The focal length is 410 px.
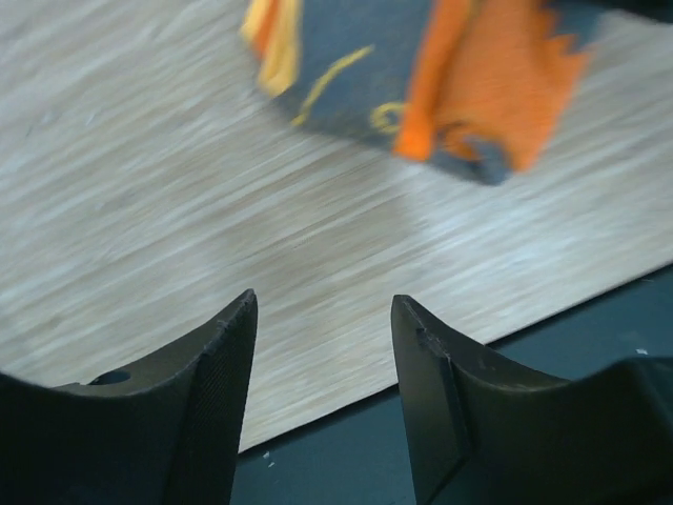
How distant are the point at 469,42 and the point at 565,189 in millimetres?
93

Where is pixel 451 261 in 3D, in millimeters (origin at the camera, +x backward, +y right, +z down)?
(-217, 60, 3)

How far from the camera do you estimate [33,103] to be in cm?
20.0

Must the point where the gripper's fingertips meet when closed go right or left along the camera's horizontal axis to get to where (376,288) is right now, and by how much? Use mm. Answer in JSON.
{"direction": "right", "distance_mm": 24}

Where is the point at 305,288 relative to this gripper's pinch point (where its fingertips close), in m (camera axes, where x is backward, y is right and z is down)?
(-0.069, -0.014, 0.000)

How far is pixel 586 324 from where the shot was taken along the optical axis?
222mm

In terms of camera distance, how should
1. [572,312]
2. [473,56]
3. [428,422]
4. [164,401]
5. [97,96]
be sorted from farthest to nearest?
[572,312] → [97,96] → [473,56] → [428,422] → [164,401]

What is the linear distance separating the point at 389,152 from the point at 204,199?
9.6 centimetres

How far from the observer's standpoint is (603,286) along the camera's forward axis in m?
0.220

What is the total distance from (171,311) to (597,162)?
0.235 m

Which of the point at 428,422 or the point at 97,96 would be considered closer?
the point at 428,422

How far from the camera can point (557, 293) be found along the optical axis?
22.1cm

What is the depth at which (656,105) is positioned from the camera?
0.668ft

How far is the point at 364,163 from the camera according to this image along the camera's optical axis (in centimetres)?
20.7

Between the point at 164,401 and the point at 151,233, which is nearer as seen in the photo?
the point at 164,401

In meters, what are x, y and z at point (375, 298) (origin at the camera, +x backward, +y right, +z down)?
(-0.220, 0.020, 0.023)

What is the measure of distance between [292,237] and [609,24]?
18.5cm

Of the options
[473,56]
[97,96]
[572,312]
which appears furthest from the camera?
[572,312]

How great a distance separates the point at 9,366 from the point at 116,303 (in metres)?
0.072

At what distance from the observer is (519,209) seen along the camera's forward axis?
212mm

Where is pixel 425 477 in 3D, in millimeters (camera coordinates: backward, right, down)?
(-101, 22, 55)

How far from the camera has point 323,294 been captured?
219 mm

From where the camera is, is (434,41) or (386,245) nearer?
(434,41)

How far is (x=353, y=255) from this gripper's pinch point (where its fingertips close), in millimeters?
70

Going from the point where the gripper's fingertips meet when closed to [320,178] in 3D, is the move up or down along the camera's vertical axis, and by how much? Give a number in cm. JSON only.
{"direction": "up", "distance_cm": 5.7}

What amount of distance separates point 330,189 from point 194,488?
15.3 cm

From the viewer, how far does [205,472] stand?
0.087 metres
